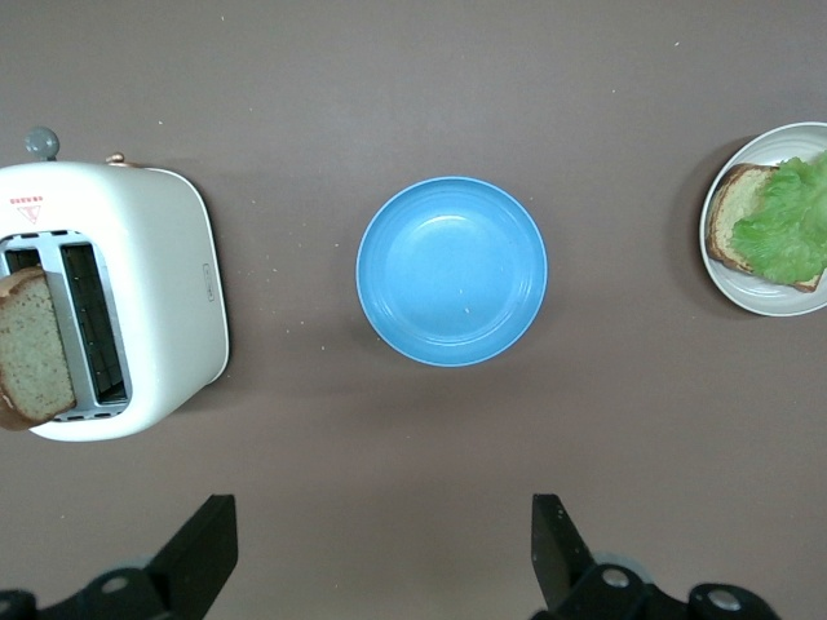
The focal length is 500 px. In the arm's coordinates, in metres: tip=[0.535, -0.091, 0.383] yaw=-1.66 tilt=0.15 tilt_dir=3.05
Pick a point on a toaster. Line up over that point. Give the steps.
Toaster: pixel (116, 231)
Spot straight below the gripper: (407, 289)
Gap right in the image ~ -0.214 m
Gap up in the image ~ 0.078 m
Image right, in the arm's axes = (cos(yaw), sin(yaw)) = (cos(-1.66), sin(-1.66)) = (-0.089, -0.996)
Image up, in the arm's axes = (-sin(yaw), cos(yaw)) = (0.996, -0.089)
Move = gap right * image right + gap up * image up = -0.214 * (-0.089, -0.996) + 0.078 * (0.996, -0.089) = (0.097, 0.206) m
New position = tip + move = (0.535, -0.091) + (0.097, 0.206) = (0.632, 0.115) m
Distance to move = sqrt(0.097**2 + 0.206**2) = 0.228 m
Lined up to begin with (within 0.02 m)? 0.228 >= 0.02, so no
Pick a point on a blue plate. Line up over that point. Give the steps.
Blue plate: pixel (452, 268)
Spot straight below the gripper: (407, 289)
Gap right in the image ~ 0.048 m
Gap up in the image ~ 0.021 m
Image right, in the arm's axes = (cos(yaw), sin(yaw)) = (cos(-1.66), sin(-1.66)) = (-0.089, -0.996)
Image up, in the arm's axes = (-sin(yaw), cos(yaw)) = (0.996, -0.089)
Move = gap right * image right + gap up * image up = 0.048 * (-0.089, -0.996) + 0.021 * (0.996, -0.089) = (0.017, -0.050) m
New position = tip + move = (0.535, -0.091) + (0.017, -0.050) = (0.552, -0.141) m
Distance to move = sqrt(0.017**2 + (-0.050)**2) = 0.053 m
Lined up to begin with (within 0.02 m)? 0.053 >= 0.02, so no
